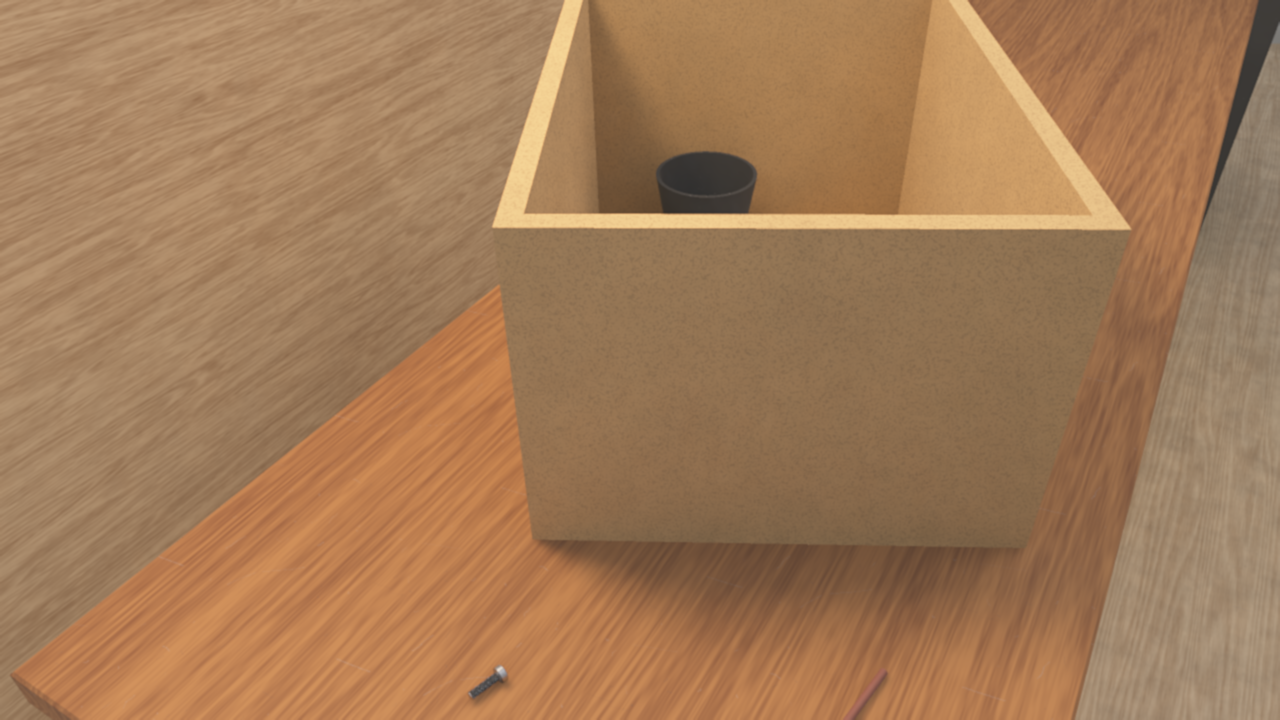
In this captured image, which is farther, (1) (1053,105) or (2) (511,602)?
(1) (1053,105)

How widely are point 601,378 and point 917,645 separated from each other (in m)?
0.227

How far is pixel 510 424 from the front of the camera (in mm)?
685

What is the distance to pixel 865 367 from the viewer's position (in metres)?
0.507

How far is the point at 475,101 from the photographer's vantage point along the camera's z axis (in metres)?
1.054

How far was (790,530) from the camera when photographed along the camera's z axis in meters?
0.585

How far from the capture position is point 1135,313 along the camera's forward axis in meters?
0.777

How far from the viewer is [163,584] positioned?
576 mm

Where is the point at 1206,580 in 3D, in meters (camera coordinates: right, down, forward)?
(0.984, 0.383, 1.684)

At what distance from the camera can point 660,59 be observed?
80.5 centimetres

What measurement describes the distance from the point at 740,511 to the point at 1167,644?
1.340 meters

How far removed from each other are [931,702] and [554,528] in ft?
0.769

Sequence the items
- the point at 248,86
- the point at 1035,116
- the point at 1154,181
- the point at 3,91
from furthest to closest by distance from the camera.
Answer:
1. the point at 1154,181
2. the point at 248,86
3. the point at 3,91
4. the point at 1035,116

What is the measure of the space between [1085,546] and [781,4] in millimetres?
466

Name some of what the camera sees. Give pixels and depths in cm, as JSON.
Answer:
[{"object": "bolt", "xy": [488, 682], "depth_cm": 51.1}]

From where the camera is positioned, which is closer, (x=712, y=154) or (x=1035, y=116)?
(x=1035, y=116)

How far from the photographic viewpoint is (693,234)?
1.518ft

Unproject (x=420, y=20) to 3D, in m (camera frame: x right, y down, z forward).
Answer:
(-0.214, -0.331, 0.945)
